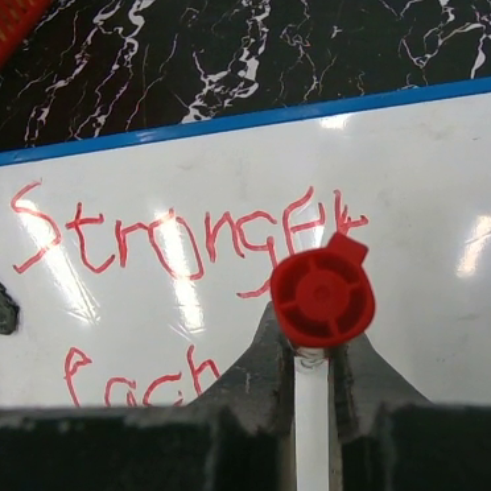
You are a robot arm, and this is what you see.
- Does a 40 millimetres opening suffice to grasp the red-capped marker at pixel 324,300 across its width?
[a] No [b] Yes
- [b] Yes
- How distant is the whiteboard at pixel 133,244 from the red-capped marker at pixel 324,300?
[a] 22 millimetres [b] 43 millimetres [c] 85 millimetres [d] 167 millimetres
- [d] 167 millimetres
